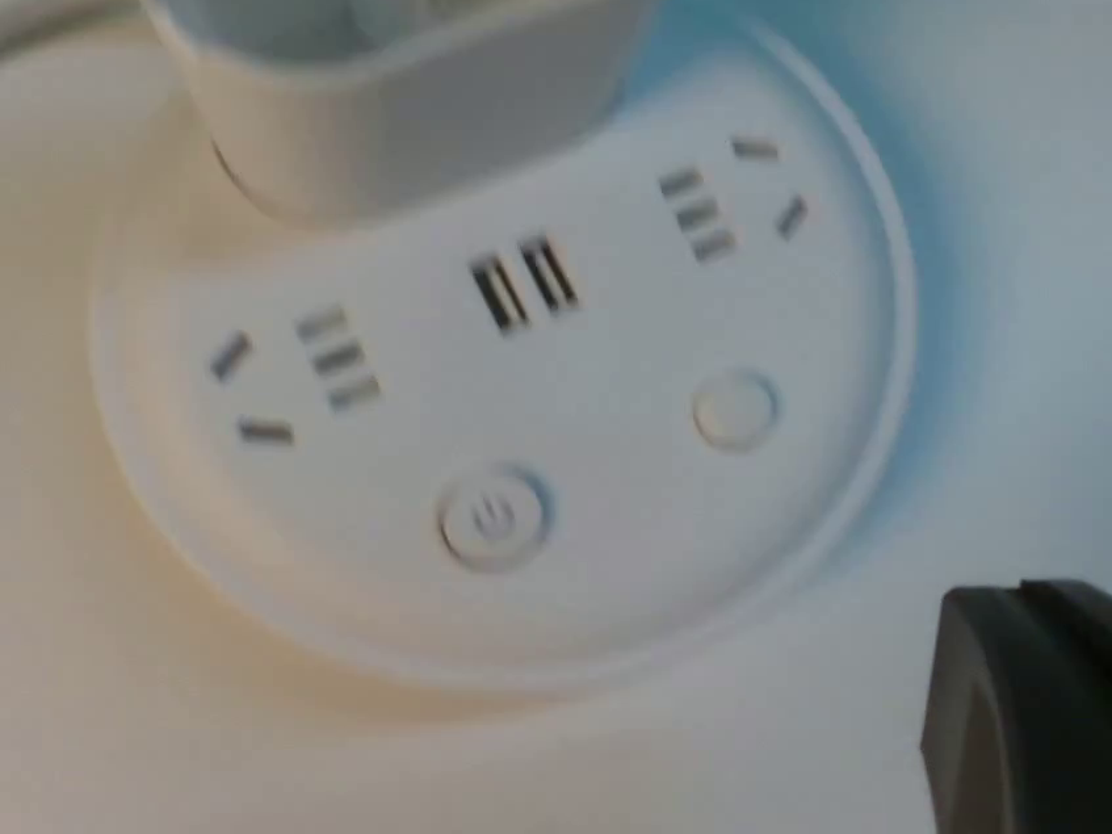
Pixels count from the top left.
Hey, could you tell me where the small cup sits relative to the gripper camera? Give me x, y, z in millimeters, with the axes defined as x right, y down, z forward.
-21, -36, 134
